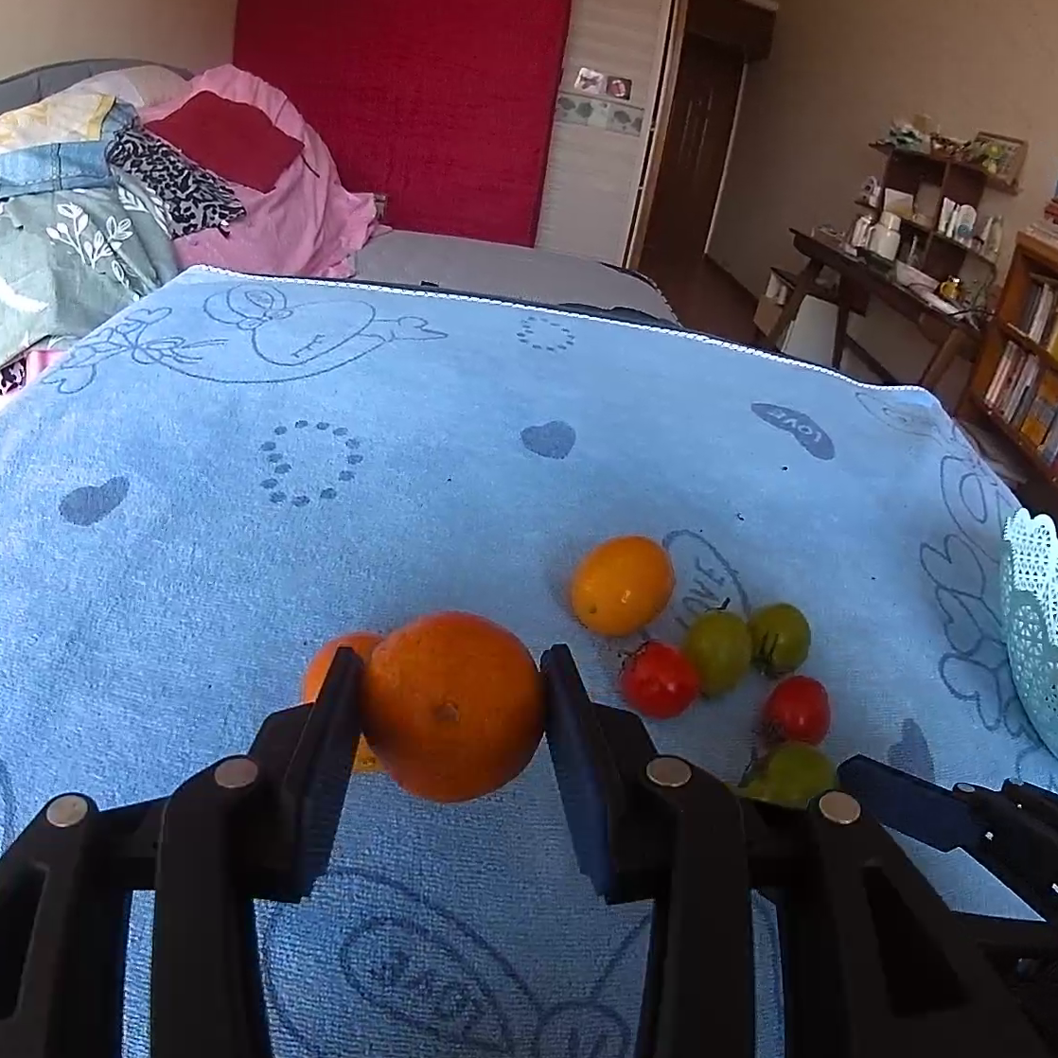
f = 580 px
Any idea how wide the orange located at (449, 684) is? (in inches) 1.4 in.
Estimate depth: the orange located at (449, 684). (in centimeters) 10.6 cm.
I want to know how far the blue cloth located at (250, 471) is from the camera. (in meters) 0.265 m.
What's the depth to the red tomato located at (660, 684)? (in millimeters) 183 mm.
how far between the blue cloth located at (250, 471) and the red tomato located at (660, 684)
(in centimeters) 20.1 cm.
